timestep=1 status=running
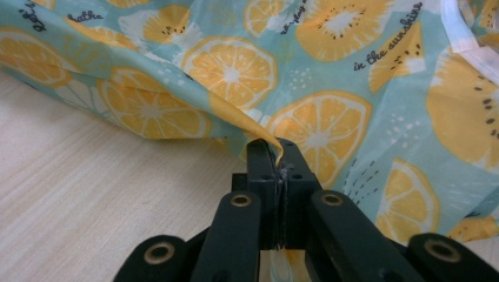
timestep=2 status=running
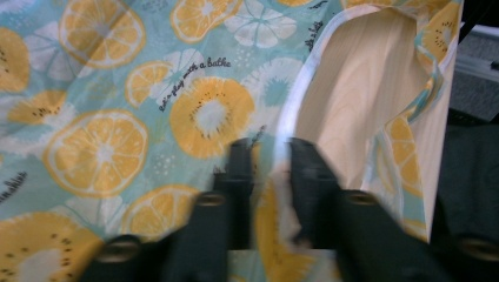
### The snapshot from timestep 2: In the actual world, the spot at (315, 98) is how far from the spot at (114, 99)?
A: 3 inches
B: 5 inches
B

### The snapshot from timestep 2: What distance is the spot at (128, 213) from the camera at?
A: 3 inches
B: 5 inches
B

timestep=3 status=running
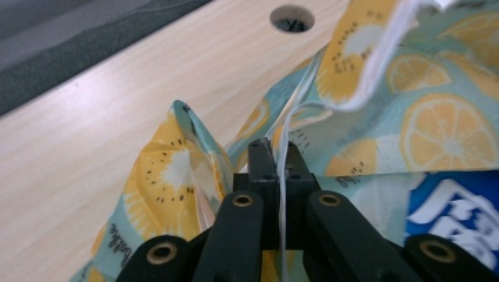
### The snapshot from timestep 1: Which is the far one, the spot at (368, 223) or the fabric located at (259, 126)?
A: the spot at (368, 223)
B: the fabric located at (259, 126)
B

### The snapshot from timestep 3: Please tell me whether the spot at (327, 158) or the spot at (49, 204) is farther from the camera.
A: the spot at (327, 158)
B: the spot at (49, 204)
B

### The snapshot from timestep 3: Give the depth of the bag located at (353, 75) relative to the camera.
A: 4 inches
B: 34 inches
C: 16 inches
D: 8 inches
A

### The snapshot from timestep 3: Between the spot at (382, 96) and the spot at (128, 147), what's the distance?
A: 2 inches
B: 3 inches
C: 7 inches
C

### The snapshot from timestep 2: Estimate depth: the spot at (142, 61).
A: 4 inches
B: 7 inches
B

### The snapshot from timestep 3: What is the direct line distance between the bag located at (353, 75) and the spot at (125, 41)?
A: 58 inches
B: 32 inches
A

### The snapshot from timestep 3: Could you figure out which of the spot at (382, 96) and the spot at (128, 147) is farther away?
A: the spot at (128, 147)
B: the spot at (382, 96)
A

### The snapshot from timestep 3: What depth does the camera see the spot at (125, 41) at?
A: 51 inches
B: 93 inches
A

